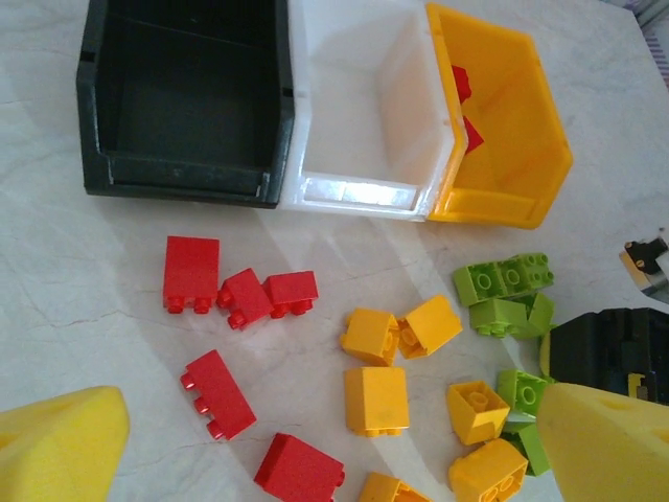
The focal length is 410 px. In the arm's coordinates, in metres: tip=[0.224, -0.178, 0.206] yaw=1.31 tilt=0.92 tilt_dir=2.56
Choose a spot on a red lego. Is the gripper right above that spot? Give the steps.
Red lego: pixel (222, 400)
Where the gripper would land: (222, 421)
Gap right in the image: about -0.001 m
Gap up in the image: about 0.011 m
Image right, in the arm's axes = (cos(yaw), sin(yaw)) = (cos(1.31), sin(1.31)) = (0.258, 0.966)
Image up, in the arm's axes = (-sin(yaw), cos(yaw)) = (-0.966, 0.258)
Move = gap right * image right + gap up * image up = -0.001 * (0.258, 0.966) + 0.011 * (-0.966, 0.258) = (-0.011, 0.002) m
Goal = tip + move = (0.224, -0.178) + (-0.011, 0.002) = (0.213, -0.176) m
Distance to move = sqrt((-0.011)^2 + 0.002^2) = 0.011 m
Lined up (within 0.02 m)? 0.011 < 0.02, so yes
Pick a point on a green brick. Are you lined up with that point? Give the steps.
Green brick: pixel (521, 389)
Where the gripper would land: (222, 421)
Gap right in the image: about 0.226 m
Gap up in the image: about 0.022 m
Image right, in the arm's axes = (cos(yaw), sin(yaw)) = (cos(1.31), sin(1.31)) = (0.258, 0.966)
Image up, in the arm's axes = (-sin(yaw), cos(yaw)) = (-0.966, 0.258)
Move = gap right * image right + gap up * image up = 0.226 * (0.258, 0.966) + 0.022 * (-0.966, 0.258) = (0.037, 0.224) m
Goal = tip + move = (0.224, -0.178) + (0.037, 0.224) = (0.261, 0.046) m
Distance to move = sqrt(0.037^2 + 0.224^2) = 0.227 m
Lined up (within 0.02 m)? 0.227 >= 0.02, so no
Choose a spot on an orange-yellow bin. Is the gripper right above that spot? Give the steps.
Orange-yellow bin: pixel (507, 182)
Where the gripper would land: (222, 421)
Gap right in the image: about 0.252 m
Gap up in the image: about 0.214 m
Image right, in the arm's axes = (cos(yaw), sin(yaw)) = (cos(1.31), sin(1.31)) = (0.258, 0.966)
Image up, in the arm's axes = (-sin(yaw), cos(yaw)) = (-0.966, 0.258)
Move = gap right * image right + gap up * image up = 0.252 * (0.258, 0.966) + 0.214 * (-0.966, 0.258) = (-0.142, 0.299) m
Goal = tip + move = (0.224, -0.178) + (-0.142, 0.299) = (0.082, 0.121) m
Distance to move = sqrt((-0.142)^2 + 0.299^2) = 0.331 m
Lined up (within 0.02 m)? 0.331 >= 0.02, so no
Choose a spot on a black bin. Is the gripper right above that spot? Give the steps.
Black bin: pixel (184, 81)
Where the gripper would land: (222, 421)
Gap right in the image: about -0.051 m
Gap up in the image: about 0.252 m
Image right, in the arm's axes = (cos(yaw), sin(yaw)) = (cos(1.31), sin(1.31)) = (0.258, 0.966)
Image up, in the arm's axes = (-sin(yaw), cos(yaw)) = (-0.966, 0.258)
Move = gap right * image right + gap up * image up = -0.051 * (0.258, 0.966) + 0.252 * (-0.966, 0.258) = (-0.257, 0.016) m
Goal = tip + move = (0.224, -0.178) + (-0.257, 0.016) = (-0.033, -0.162) m
Distance to move = sqrt((-0.257)^2 + 0.016^2) = 0.257 m
Lined up (within 0.02 m)? 0.257 >= 0.02, so no
